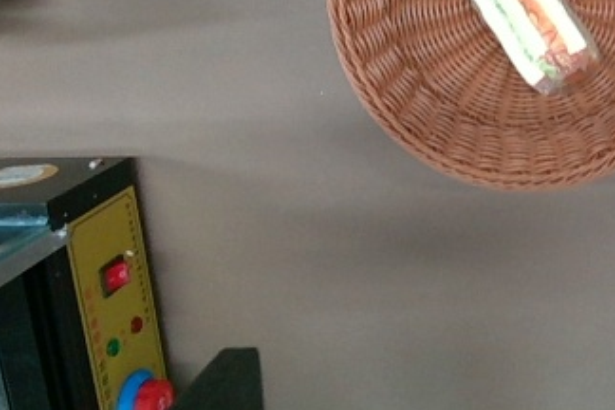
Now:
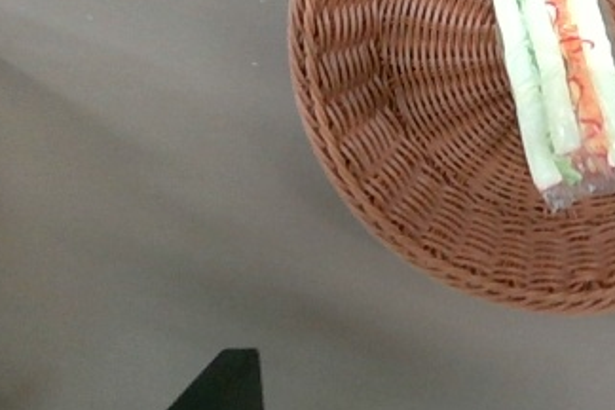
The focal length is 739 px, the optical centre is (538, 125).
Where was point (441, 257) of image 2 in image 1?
[495, 171]
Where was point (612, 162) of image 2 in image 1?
[571, 51]
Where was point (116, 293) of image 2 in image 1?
[285, 292]
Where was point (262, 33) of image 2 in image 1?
[320, 70]
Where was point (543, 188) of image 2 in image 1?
[535, 84]
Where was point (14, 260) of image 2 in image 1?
[208, 295]
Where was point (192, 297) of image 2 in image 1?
[338, 275]
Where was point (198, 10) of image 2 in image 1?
[271, 71]
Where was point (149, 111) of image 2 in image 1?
[262, 153]
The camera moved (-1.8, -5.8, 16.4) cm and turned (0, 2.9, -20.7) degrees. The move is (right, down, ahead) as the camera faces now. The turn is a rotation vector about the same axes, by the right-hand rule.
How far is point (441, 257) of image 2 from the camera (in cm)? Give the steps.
In image 1: (495, 171)
Lens distortion: small
With the camera's turn undone = (495, 171) rotated by (0, -2.9, 20.7) degrees = (445, 146)
Disparity in y = 146 - 257 = -111 px
Pixels from centre = 146 - 125 = 21 px
Depth = (focal length × move down - pixels from centre × move ahead) / disparity = (739 × (-5.8) - 21 × 16.4) / (-111) = (-4286.2 - 344.4) / (-111) = -4630.6 / (-111) = 41.7 cm
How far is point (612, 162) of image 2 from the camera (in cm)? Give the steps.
In image 1: (571, 51)
Lens distortion: small
With the camera's turn undone = (571, 51) rotated by (0, -2.9, 20.7) degrees = (558, 61)
Disparity in y = 61 - 162 = -101 px
Pixels from centre = 61 - 125 = -64 px
Depth = (focal length × move down - pixels from centre × move ahead) / disparity = (739 × (-5.8) - (-64) × 16.4) / (-101) = (-4286.2 - (-1049.6)) / (-101) = -3236.6 / (-101) = 32.0 cm
